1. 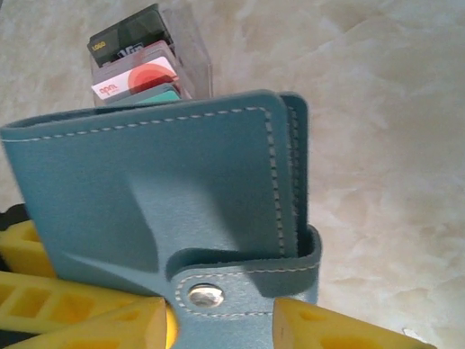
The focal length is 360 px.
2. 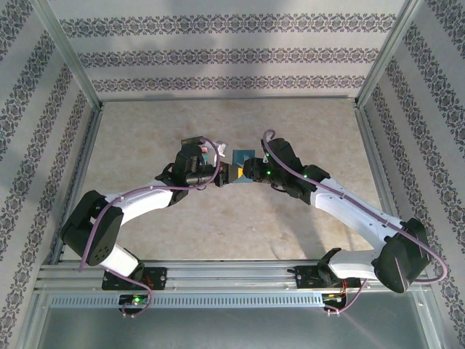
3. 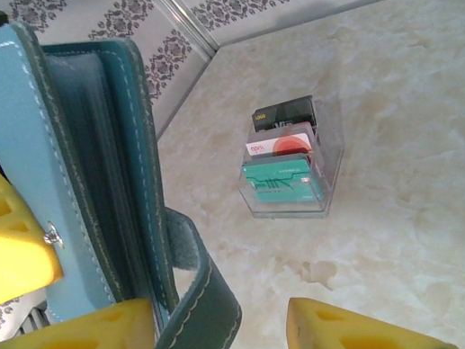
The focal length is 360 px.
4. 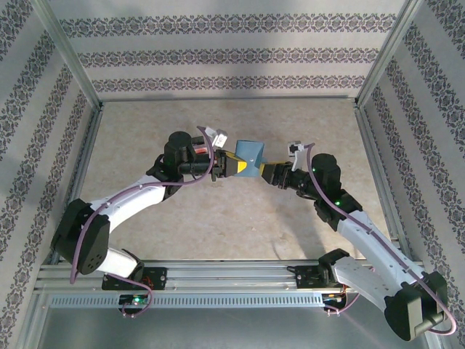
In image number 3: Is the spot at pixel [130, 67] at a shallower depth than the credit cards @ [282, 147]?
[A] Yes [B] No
[A] Yes
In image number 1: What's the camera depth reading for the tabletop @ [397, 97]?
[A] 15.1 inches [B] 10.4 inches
[B] 10.4 inches
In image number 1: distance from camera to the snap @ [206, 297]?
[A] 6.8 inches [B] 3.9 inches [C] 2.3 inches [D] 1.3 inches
[B] 3.9 inches
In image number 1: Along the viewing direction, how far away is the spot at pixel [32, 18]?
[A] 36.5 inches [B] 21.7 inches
[B] 21.7 inches
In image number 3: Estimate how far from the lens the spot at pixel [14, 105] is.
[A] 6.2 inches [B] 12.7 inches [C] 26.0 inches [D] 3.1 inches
[D] 3.1 inches
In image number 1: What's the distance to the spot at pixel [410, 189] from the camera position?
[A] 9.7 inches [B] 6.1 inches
[A] 9.7 inches
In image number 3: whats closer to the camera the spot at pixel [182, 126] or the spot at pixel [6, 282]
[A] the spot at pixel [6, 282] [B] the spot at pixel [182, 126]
[A] the spot at pixel [6, 282]
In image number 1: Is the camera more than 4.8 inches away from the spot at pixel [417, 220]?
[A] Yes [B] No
[A] Yes
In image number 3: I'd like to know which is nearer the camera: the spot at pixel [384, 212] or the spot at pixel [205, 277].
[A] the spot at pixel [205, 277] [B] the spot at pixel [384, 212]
[A] the spot at pixel [205, 277]
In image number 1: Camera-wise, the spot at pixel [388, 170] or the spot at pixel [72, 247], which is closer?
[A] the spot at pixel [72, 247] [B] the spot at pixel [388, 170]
[A] the spot at pixel [72, 247]
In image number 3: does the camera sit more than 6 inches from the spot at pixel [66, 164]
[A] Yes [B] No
[B] No
